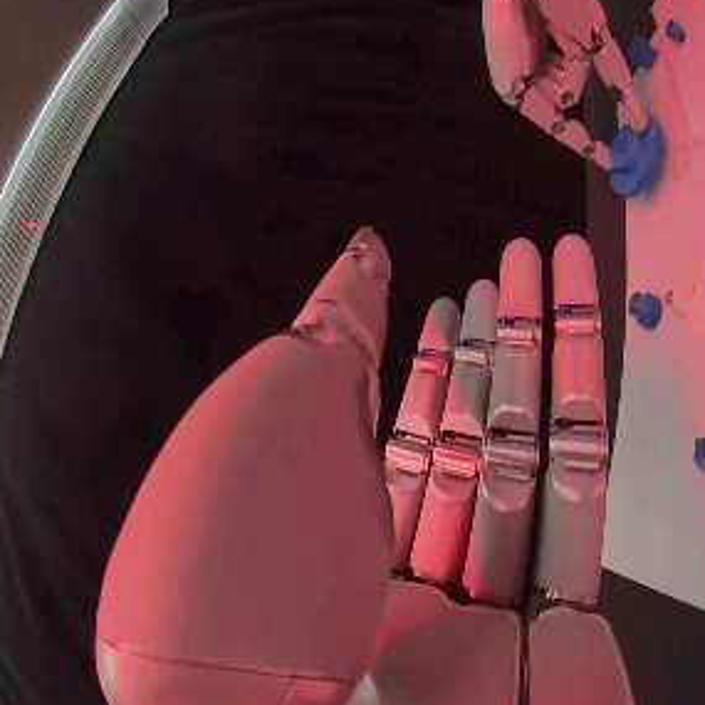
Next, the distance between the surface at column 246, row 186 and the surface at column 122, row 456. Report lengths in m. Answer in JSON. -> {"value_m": 0.573}
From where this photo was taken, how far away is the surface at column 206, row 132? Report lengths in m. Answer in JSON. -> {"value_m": 0.827}
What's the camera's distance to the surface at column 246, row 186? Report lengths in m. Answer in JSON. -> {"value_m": 0.737}
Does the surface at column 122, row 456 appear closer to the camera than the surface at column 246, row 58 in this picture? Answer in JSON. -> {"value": true}
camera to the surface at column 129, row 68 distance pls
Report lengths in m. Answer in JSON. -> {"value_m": 1.123}
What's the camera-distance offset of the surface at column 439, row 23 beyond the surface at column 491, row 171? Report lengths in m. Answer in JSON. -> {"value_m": 0.140}
